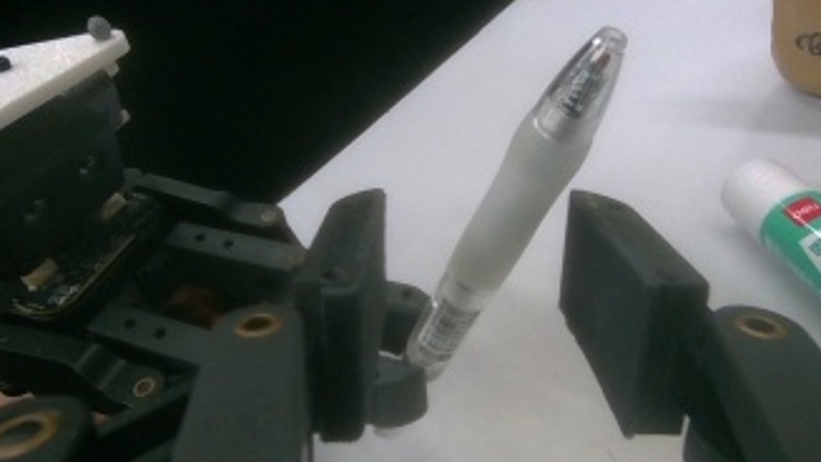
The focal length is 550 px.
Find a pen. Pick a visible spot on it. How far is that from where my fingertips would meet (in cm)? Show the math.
Where the fingertips would meet: pixel (469, 227), depth ≈ 11.2 cm
Pen: pixel (531, 177), depth ≈ 9.0 cm
Forward = object depth − fingertip depth = 9.0 − 11.2 = -2.2 cm
Right of the fingertips ≈ 0.8 cm
Down from the fingertips ≈ -1.0 cm
Total distance = √(forward² + right² + down²) = √((-2.2)² + 0.8² + (-1.0)²) = 2.5 cm
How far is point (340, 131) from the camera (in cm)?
124.4
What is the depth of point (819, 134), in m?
0.229
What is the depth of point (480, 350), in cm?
24.1
